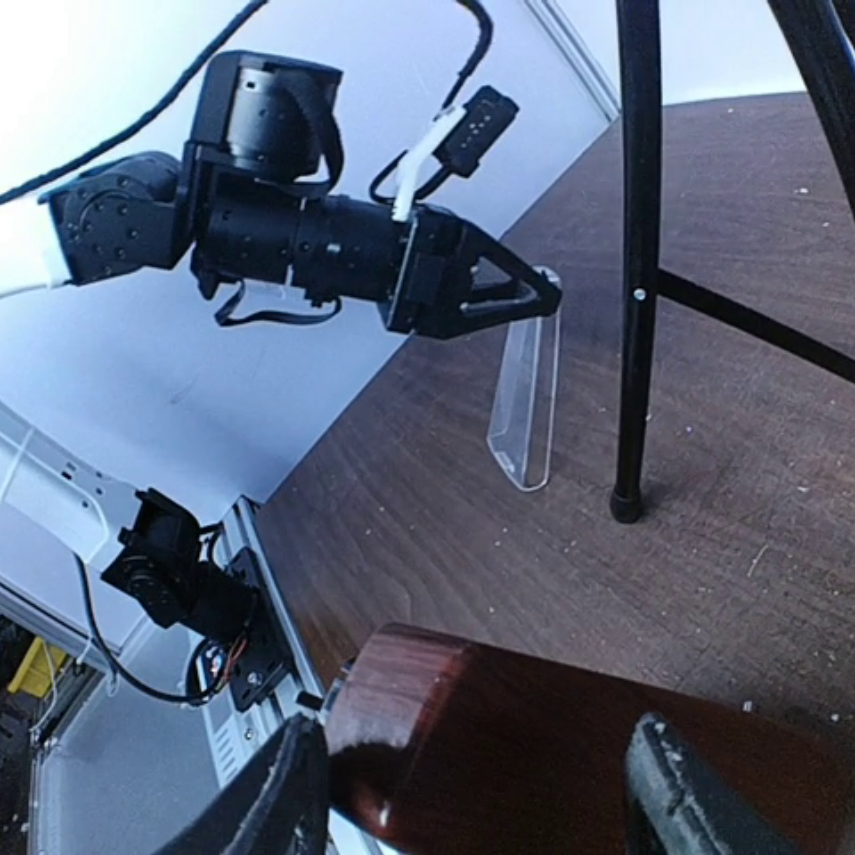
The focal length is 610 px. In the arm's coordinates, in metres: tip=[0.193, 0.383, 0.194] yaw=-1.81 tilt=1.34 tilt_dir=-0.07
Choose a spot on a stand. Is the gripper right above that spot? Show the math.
Stand: at (822, 31)
Spot straight below the gripper: (474, 747)
Offset right in the image ≈ 0.146 m
Offset up in the image ≈ 0.132 m
Image right, in the arm's axes = (cos(yaw), sin(yaw)) = (cos(-1.81), sin(-1.81)) = (-0.237, -0.972)
Image up, in the arm's axes = (-sin(yaw), cos(yaw)) = (0.972, -0.237)
Move = offset right × image right + offset up × image up = 0.146 × (-0.237, -0.972) + 0.132 × (0.972, -0.237) = (0.094, -0.173) m
Goal = tip + move = (0.193, 0.383) + (0.094, -0.173) = (0.287, 0.210) m
Length of the move = √(0.094² + (-0.173)²) = 0.197 m
Lined up (within 0.02 m)? 0.197 ≥ 0.02, so no
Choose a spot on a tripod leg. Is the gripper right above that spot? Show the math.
Tripod leg: at (640, 31)
Spot straight below the gripper: (474, 747)
Offset right in the image ≈ 0.098 m
Offset up in the image ≈ 0.147 m
Image right, in the arm's axes = (cos(yaw), sin(yaw)) = (cos(-1.81), sin(-1.81)) = (-0.237, -0.972)
Image up, in the arm's axes = (-sin(yaw), cos(yaw)) = (0.972, -0.237)
Move = offset right × image right + offset up × image up = 0.098 × (-0.237, -0.972) + 0.147 × (0.972, -0.237) = (0.120, -0.130) m
Goal = tip + move = (0.193, 0.383) + (0.120, -0.130) = (0.313, 0.253) m
Length of the move = √(0.120² + (-0.130)²) = 0.177 m
Lined up (within 0.02 m)? 0.177 ≥ 0.02, so no
